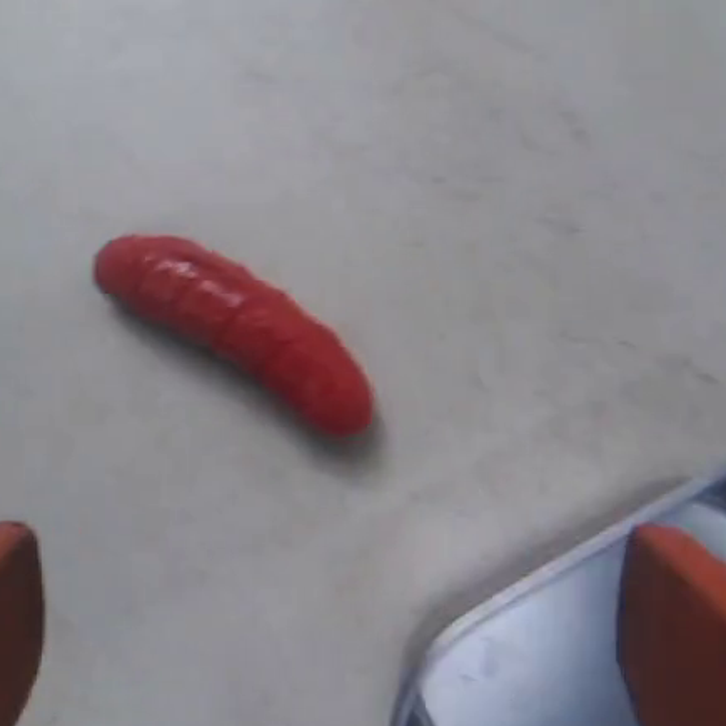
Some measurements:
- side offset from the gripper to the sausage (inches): left by 1.1
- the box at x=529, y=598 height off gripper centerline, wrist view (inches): down by 3.4
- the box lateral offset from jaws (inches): right by 2.4
